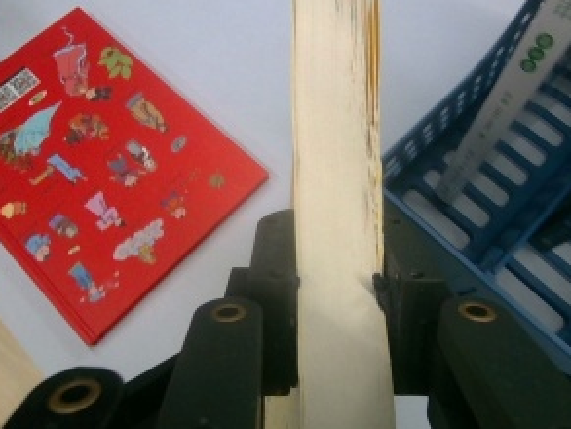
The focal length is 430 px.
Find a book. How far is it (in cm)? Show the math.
Pixel: (96, 170)
Edges: (0, 238), (165, 80)
Span in the image = sqrt((165 - 0)^2 + (238 - 80)^2) = 228 px
Real span ≈ 17.5 cm
Depth = focal length * real span / span in the image = 430 * 17.5 / 228 = 33.0 cm
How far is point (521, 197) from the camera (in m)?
0.315
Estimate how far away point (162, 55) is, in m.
0.372
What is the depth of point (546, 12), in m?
0.161
